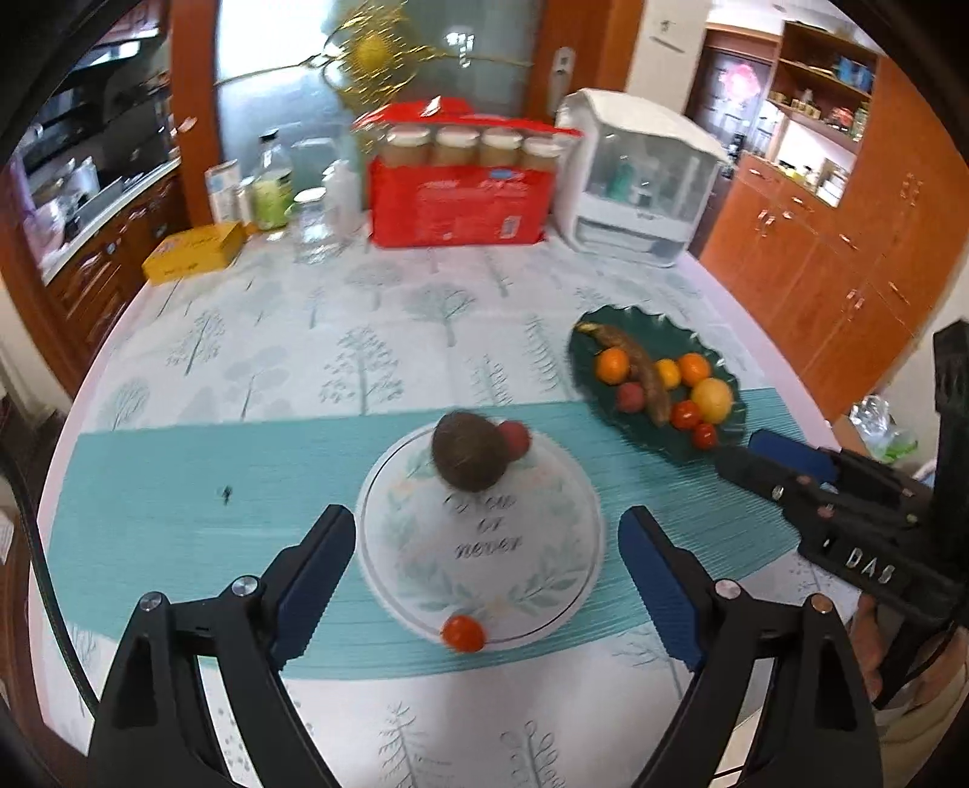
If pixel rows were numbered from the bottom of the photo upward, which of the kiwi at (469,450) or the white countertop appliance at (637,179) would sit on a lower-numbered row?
The kiwi.
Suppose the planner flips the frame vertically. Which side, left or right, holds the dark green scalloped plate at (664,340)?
Right.
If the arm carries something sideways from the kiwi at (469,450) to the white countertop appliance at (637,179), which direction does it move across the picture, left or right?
Right.
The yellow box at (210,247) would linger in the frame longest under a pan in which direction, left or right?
Left.
